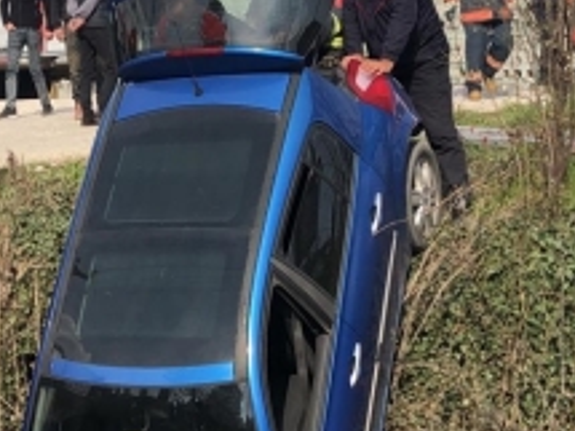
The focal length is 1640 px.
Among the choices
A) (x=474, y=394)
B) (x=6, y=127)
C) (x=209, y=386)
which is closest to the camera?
(x=209, y=386)

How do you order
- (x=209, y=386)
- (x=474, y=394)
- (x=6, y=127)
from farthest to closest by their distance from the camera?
1. (x=6, y=127)
2. (x=474, y=394)
3. (x=209, y=386)

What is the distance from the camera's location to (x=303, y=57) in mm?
7011

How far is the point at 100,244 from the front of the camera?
636 cm

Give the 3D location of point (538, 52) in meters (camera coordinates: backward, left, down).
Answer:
(-8.51, -1.26, -0.82)

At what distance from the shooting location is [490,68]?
1370 centimetres

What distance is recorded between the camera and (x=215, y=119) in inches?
262

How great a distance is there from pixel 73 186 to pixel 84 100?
495 centimetres

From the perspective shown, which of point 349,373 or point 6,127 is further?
point 6,127

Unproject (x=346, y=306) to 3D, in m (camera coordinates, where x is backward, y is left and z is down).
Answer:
(-6.58, -0.23, 0.36)

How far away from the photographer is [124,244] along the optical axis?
20.6 feet

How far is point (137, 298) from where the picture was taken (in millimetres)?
6201

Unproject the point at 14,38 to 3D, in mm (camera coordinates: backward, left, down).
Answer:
(-16069, 2685, -1745)

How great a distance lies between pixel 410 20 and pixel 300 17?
98cm

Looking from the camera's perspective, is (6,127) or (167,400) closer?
(167,400)

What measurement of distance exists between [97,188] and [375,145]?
133 centimetres

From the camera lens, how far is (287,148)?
21.2 ft

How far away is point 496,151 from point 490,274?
1556 millimetres

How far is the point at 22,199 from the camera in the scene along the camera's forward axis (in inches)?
345

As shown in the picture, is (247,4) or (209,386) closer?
(209,386)

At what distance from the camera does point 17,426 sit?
8264 mm

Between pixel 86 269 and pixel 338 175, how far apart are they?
1149mm

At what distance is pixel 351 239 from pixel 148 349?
1.12m
